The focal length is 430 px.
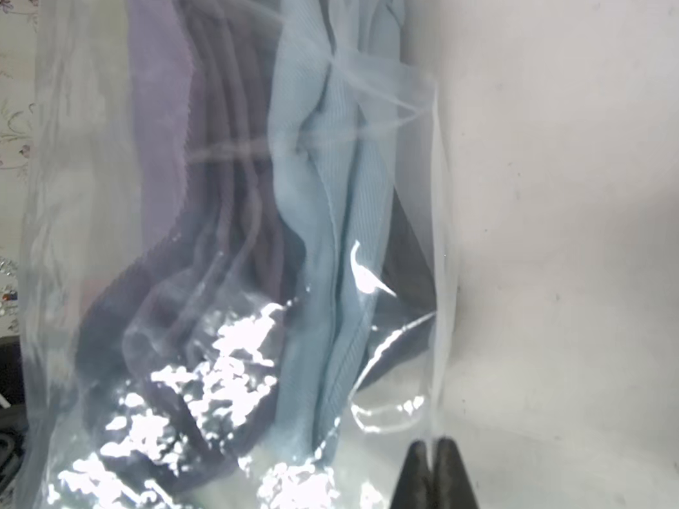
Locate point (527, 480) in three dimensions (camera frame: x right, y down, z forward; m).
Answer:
(0.070, 0.078, 0.157)

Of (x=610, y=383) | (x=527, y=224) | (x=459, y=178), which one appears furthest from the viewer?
(x=459, y=178)

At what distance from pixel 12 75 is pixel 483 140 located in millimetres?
782

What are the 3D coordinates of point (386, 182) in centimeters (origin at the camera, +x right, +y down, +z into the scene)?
(1.9, -2.6, 16.4)

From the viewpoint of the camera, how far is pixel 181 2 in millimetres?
160

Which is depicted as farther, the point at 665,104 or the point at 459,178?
the point at 459,178

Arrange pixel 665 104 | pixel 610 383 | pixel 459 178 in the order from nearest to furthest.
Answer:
pixel 665 104, pixel 610 383, pixel 459 178

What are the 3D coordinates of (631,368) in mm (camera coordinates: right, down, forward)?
(91, 33, 123)

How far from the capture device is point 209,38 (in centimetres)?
15.8

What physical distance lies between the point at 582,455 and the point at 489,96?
0.126 metres

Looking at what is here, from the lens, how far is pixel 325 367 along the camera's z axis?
0.160m

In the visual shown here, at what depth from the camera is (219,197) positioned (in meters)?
0.150

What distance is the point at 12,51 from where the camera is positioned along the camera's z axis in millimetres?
713

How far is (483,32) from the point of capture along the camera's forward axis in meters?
0.161

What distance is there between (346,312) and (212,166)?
0.064 m

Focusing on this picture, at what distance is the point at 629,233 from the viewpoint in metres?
0.120

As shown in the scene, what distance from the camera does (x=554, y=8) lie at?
0.137 metres

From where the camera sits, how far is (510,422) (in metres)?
0.162

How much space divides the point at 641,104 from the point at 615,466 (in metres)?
0.107

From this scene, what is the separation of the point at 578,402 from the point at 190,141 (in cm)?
15.2

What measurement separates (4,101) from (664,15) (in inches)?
32.81

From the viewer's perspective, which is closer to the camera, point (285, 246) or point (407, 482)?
point (407, 482)

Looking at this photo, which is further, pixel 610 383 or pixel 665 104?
pixel 610 383
